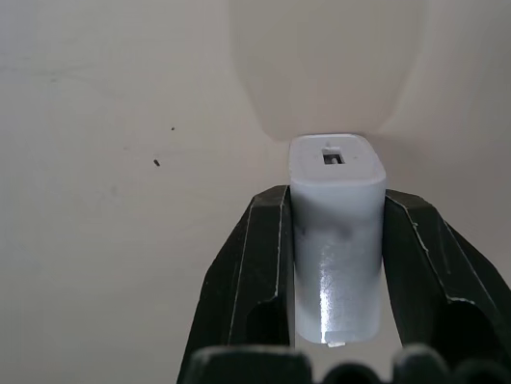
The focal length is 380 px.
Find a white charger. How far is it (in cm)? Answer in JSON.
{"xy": [338, 237], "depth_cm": 8.6}
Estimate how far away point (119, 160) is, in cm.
12.0
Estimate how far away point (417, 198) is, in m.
0.086
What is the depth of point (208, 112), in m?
0.117
